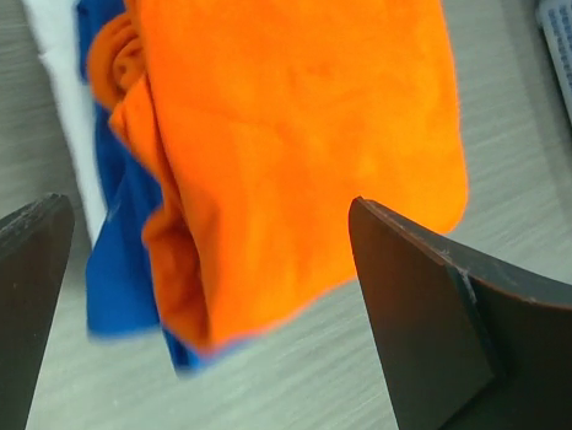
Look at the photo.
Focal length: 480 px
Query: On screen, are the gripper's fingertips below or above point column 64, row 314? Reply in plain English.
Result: In the 2D image, the gripper's fingertips are above point column 64, row 314.
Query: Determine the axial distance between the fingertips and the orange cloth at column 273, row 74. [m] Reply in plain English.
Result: Projected onto the approach axis, the distance from the fingertips to the orange cloth comes to 0.08 metres.
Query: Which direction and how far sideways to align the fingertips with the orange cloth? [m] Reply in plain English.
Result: The left/right gap between the gripper fingers and the orange cloth measures 0.03 metres to the right.
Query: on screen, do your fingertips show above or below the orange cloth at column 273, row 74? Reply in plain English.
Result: In the camera image, the fingertips are below the orange cloth at column 273, row 74.
